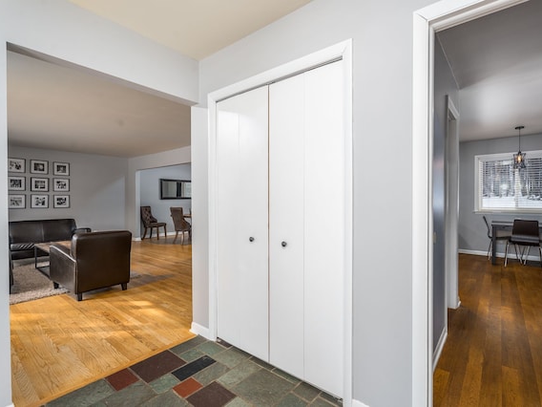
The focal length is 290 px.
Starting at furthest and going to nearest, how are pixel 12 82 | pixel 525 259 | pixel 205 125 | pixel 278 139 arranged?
pixel 525 259 > pixel 12 82 > pixel 205 125 > pixel 278 139

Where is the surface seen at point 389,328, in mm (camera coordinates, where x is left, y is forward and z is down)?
(-629, 1487, 657)

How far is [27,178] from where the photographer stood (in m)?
6.83

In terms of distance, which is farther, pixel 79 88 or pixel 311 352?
pixel 79 88

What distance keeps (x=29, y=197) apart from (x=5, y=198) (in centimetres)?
679

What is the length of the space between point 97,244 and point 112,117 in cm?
207

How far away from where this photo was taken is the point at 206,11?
1.88 m

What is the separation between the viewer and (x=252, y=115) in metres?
2.14

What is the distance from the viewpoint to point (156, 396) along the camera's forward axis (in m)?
1.78

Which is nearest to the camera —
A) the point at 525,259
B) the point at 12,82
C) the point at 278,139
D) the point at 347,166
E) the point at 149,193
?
the point at 347,166

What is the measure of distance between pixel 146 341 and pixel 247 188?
1.62 meters

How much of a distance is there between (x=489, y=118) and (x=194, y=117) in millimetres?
4450

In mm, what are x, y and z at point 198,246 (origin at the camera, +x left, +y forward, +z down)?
(648, 2600, 383)

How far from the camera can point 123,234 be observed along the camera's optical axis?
3825 mm

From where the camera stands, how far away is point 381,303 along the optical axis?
1519 millimetres

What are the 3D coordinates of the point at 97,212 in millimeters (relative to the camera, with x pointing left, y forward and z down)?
(4827, 8124, 251)

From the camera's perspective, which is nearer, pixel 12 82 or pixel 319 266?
pixel 319 266

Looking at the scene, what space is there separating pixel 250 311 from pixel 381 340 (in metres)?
1.02

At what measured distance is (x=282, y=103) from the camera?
1.94m

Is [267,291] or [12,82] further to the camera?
[12,82]

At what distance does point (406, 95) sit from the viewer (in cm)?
142

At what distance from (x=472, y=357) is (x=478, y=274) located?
296 centimetres

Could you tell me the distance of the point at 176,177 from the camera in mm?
10061
